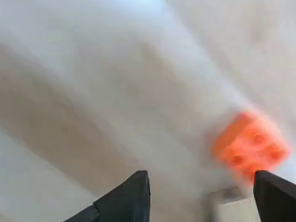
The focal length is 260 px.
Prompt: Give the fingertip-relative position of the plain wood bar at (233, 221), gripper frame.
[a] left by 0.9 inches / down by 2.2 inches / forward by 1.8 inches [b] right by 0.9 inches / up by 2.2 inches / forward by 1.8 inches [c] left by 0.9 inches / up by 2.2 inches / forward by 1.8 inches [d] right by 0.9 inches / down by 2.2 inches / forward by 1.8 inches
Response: [d]

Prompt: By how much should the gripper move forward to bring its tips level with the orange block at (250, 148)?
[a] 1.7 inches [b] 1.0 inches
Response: [a]

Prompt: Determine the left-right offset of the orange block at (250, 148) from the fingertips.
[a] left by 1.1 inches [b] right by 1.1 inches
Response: [b]

